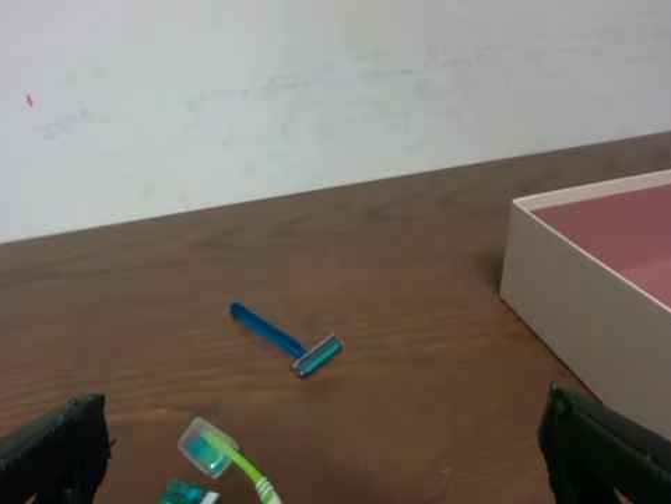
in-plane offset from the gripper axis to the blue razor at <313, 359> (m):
left 0.001, down 0.146
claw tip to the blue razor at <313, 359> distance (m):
0.245
